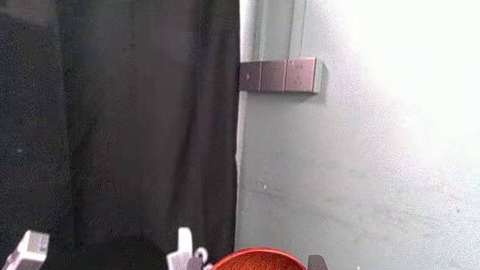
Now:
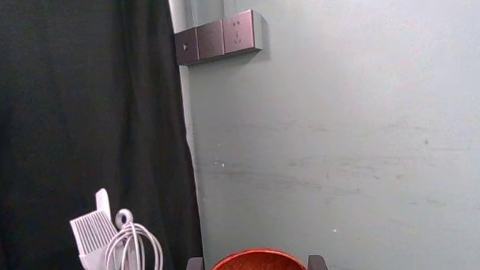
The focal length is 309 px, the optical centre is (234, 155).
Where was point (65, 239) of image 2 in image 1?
[122, 228]
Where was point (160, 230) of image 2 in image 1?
[199, 233]
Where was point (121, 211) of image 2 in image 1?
[199, 250]
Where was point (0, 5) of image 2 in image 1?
[104, 31]
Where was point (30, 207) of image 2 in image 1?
[100, 198]
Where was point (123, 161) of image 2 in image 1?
[179, 169]
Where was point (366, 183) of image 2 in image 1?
[395, 234]
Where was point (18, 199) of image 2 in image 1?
[92, 191]
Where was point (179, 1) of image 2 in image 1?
[249, 33]
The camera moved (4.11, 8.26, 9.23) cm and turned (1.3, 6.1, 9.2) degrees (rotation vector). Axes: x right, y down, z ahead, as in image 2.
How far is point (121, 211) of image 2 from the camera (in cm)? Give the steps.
Same point in image 1: (199, 250)
Lens distortion: small
With the camera's turn undone = (199, 250) rotated by (-1.3, -6.1, -9.2) degrees = (182, 266)
Disparity in x = 182 - 121 = 61 px
Pixels from centre = 182 - 234 = -52 px
Depth = (focal length * move right - pixels from centre * move ahead) / disparity = (309 * 4.11 - (-52) * 9.23) / 61 = (1269.99 - (-479.96)) / 61 = 1749.95 / 61 = 28.7 cm
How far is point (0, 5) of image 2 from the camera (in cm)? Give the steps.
Same point in image 1: (104, 31)
Lens distortion: small
With the camera's turn undone = (104, 31) rotated by (-1.3, -6.1, -9.2) degrees = (46, 58)
Disparity in y = 58 - 5 = 53 px
Pixels from centre = 58 - 155 = -97 px
Depth = (focal length * move down - pixels from centre * move ahead) / disparity = (309 * 8.26 - (-97) * 9.23) / 53 = (2552.34 - (-895.31)) / 53 = 3447.65 / 53 = 65.0 cm
